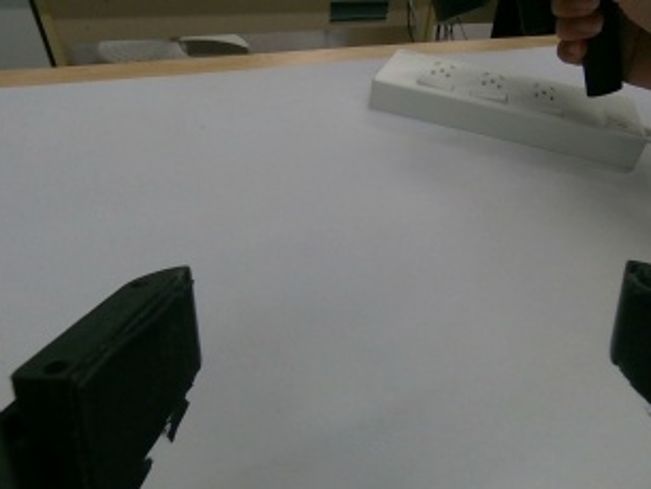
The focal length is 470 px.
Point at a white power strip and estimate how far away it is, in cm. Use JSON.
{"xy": [502, 103], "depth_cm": 36.2}
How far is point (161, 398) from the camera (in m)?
0.076
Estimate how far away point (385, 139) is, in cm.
34.9
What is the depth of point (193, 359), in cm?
8.7
